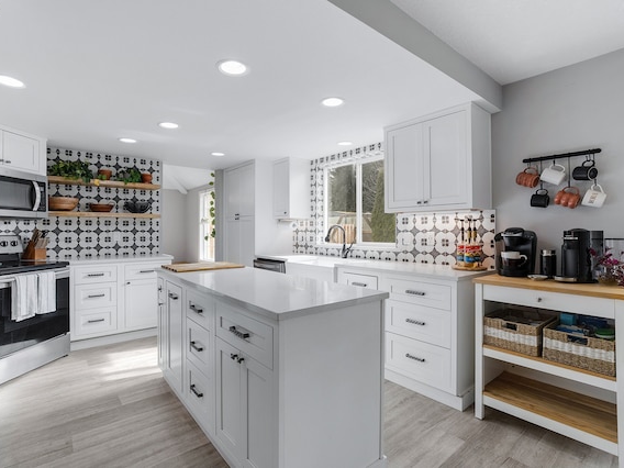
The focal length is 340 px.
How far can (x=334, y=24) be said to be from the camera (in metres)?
1.59

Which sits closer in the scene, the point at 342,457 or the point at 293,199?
the point at 342,457

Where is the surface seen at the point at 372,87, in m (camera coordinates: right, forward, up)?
(0.40, 2.28, 0.97)

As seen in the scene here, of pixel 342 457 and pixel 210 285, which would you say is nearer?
pixel 342 457

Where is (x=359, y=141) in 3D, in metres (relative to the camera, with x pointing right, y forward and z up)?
(0.50, 3.65, 0.99)

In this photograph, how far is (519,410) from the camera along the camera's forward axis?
2127mm

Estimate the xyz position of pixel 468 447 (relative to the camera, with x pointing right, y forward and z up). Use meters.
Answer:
(0.88, 1.96, -1.21)

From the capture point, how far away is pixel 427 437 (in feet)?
6.73

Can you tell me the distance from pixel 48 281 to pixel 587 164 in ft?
14.2

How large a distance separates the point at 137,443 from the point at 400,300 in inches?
77.8

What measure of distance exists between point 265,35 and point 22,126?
279 cm

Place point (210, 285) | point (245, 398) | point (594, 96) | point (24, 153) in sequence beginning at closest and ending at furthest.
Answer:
point (245, 398), point (210, 285), point (594, 96), point (24, 153)

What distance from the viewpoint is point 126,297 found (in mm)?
3784

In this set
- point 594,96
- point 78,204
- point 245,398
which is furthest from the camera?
point 78,204

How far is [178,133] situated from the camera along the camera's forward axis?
10.9 feet

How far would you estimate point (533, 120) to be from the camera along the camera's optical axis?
2606mm

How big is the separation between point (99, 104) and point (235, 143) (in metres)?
1.40

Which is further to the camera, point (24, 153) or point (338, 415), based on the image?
point (24, 153)

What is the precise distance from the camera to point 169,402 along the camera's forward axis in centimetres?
239

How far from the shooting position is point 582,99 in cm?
238

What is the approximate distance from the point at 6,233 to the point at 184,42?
3062 mm

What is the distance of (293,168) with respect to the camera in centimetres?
439

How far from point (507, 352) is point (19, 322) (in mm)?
3708
